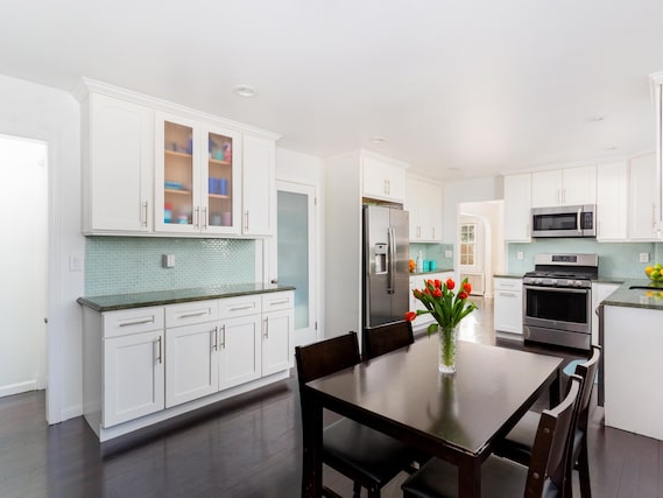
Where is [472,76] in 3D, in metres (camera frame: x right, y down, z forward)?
(0.95, -1.16, 2.37)

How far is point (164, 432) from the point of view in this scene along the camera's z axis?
99.9 inches

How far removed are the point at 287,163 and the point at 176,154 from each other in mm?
1459

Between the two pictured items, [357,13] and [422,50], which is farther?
[422,50]

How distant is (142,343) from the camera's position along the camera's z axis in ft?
8.24

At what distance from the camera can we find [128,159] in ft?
8.91

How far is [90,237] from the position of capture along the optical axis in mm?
2806

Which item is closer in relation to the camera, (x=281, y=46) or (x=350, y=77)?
(x=281, y=46)

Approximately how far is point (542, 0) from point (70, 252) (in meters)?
3.33

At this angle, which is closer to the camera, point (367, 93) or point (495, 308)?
point (367, 93)

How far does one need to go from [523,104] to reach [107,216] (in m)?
3.30

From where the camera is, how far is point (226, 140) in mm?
3284

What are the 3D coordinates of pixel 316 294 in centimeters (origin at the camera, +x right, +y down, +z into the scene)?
(-18, 57, 452)

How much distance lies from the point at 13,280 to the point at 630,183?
21.8 ft

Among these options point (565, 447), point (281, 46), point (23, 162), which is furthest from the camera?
point (23, 162)

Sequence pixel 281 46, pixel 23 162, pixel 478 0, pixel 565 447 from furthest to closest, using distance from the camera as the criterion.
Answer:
1. pixel 23 162
2. pixel 281 46
3. pixel 478 0
4. pixel 565 447

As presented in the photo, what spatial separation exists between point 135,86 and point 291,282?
246 cm

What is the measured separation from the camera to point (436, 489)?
4.11 feet

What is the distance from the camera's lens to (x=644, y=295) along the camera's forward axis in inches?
113

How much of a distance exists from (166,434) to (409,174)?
4.48 meters

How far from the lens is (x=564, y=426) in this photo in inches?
41.8

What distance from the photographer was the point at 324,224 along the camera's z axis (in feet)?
15.2

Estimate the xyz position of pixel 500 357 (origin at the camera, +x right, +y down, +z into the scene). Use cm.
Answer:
(90, 57, 187)
